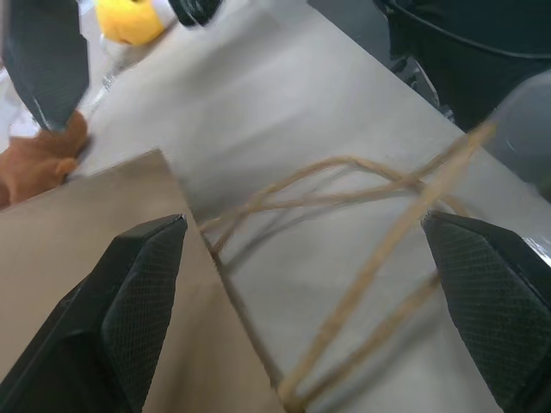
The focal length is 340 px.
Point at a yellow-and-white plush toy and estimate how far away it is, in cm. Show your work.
Pixel: (131, 21)
Opposite edges: (99, 22), (171, 22)
Size in pixels = 171 - 99 = 72 px
Real size ~ 6.9 cm
Distance from the camera = focal length * real size / size in pixels = 340 * 6.9 / 72 = 32.6 cm
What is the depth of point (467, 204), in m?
0.109
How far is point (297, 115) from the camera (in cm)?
17.6
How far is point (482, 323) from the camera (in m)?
0.073
